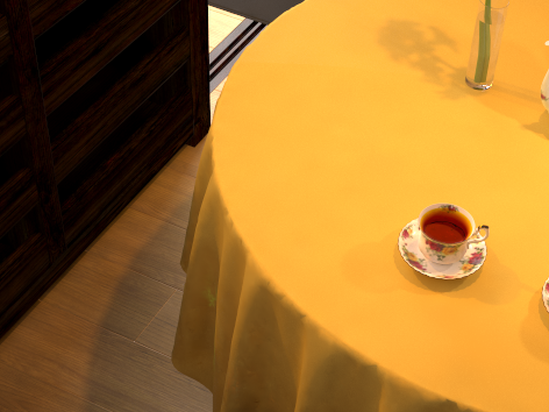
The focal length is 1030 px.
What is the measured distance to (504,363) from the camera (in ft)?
4.91

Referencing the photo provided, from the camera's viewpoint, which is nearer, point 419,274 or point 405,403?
point 405,403

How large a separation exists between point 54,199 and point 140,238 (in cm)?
35

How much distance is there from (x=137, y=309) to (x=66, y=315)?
6.3 inches

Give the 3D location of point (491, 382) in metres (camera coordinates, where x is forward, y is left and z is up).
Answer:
(1.47, -0.31, -0.25)

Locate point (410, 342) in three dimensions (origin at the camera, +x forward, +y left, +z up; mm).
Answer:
(1524, -201, -202)

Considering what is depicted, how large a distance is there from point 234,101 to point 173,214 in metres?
0.82

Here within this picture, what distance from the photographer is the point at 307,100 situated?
1934 millimetres

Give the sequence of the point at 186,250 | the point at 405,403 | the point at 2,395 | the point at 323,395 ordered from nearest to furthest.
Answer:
the point at 405,403
the point at 323,395
the point at 186,250
the point at 2,395

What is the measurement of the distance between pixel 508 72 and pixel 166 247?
1.01m

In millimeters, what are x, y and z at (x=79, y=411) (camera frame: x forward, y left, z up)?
(2262, 411, -436)

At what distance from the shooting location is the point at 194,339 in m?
2.06

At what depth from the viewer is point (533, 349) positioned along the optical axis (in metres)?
1.52

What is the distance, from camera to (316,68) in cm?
201

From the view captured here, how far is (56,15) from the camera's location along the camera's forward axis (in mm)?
2092

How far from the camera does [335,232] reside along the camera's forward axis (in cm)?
169

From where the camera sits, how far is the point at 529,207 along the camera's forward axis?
1737mm

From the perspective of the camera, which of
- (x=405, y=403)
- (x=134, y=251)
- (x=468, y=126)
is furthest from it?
(x=134, y=251)

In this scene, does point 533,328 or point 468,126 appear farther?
point 468,126

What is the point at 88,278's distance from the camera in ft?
8.31

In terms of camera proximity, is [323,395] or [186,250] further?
[186,250]

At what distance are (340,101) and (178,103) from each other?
0.86m

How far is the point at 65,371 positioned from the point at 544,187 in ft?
3.79
